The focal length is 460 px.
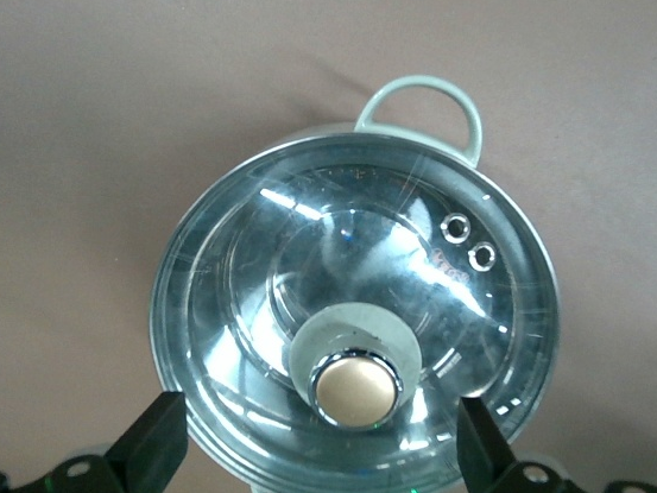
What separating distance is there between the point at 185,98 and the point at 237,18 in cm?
7.3

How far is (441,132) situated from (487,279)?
0.14 meters

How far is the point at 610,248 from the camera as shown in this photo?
1.263 feet

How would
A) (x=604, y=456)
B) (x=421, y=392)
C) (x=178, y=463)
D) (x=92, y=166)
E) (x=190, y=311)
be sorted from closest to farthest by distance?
1. (x=178, y=463)
2. (x=190, y=311)
3. (x=421, y=392)
4. (x=92, y=166)
5. (x=604, y=456)

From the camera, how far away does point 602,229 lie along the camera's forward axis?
381 mm

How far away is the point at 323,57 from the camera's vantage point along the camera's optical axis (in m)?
0.36

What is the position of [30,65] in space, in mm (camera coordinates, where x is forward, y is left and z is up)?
(370, 233, 141)

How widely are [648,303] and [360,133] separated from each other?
329 millimetres

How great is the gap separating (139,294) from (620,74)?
17.33 inches

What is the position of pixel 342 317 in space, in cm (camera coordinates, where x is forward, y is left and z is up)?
(22.7, -0.7, -3.5)

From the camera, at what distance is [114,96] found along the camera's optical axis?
0.37 m

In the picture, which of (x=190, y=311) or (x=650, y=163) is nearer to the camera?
(x=190, y=311)

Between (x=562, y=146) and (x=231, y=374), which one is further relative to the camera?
(x=562, y=146)

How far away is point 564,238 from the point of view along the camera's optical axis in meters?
0.38

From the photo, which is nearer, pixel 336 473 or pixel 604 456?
pixel 336 473

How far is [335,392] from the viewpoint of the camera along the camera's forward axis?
21.0 cm

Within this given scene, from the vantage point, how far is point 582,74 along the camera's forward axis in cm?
35.1

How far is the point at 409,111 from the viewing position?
365mm

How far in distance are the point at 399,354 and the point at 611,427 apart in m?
0.34

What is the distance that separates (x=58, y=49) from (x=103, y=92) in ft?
0.14

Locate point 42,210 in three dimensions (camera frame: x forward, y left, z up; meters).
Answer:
(0.399, 0.242, 0.030)

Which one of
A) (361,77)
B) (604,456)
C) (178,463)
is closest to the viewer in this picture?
(178,463)

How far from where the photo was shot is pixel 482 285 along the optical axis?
0.935 feet
